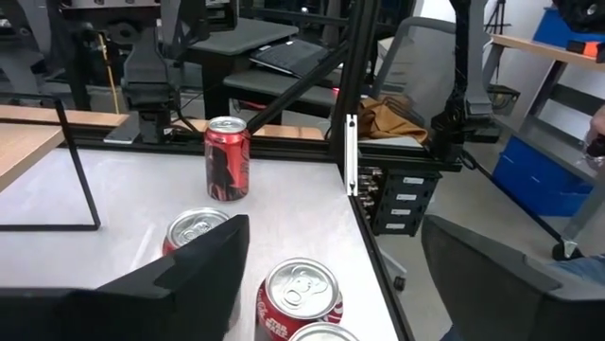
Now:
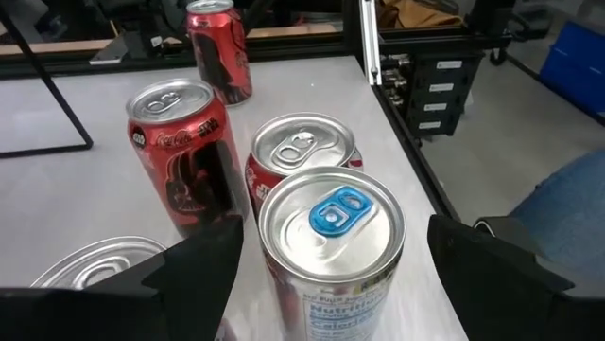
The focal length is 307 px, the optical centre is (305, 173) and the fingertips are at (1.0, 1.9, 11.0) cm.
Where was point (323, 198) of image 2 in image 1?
out of view
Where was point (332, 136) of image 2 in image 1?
[323, 282]
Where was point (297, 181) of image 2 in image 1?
[302, 332]
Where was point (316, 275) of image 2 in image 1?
out of view
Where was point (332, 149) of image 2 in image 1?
[322, 294]
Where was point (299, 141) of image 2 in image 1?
[300, 285]
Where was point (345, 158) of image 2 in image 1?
[332, 305]
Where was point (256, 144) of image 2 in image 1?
[269, 281]
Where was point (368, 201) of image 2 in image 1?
out of view
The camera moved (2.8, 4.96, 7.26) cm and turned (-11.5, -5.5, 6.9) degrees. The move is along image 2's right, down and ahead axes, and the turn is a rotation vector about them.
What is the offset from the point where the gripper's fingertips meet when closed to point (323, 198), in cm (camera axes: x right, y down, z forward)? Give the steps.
In image 1: out of view, so can't triangulate
Depth ≈ 11.3 cm
Right of the camera = (x − centre x) × depth / focal length = (323 − 305) × 11.3 / 307 = 0.7 cm
Down from the camera = (y − centre y) × depth / focal length = (198 − 173) × 11.3 / 307 = 0.9 cm
Offset = (right, down, depth) − fingertips = (0.7, 0.9, 11.3) − (1.0, 1.9, 11.0) = (-0.3, -1.0, 0.3) cm
Is that point where the fingertips would close? maybe
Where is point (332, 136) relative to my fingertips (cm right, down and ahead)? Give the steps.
In image 1: (323, 282)
Lens distortion: small
With the camera's turn undone = (323, 282) rotated by (11.5, 5.5, -6.9) degrees = (360, 213)
Parallax in y = 213 − 136 = 77 px
Pixels from centre = 213 − 173 = 40 px
Depth = (focal length × move down − pixels from centre × move ahead) / parallax = (307 × 4.96 − 40 × 7.26) / 77 = (1522.72 − 290.4) / 77 = 1232.32 / 77 = 16.0 cm
Right of the camera = (x − centre x) × depth / focal length = (332 − 305) × 16.0 / 307 = 1.4 cm
Down from the camera = (y − centre y) × depth / focal length = (136 − 173) × 16.0 / 307 = -1.9 cm
Offset = (right, down, depth) − fingertips = (1.4, -1.9, 16.0) − (1.0, 1.9, 11.0) = (0.4, -3.8, 5.0) cm
Is that point where the fingertips would close? no
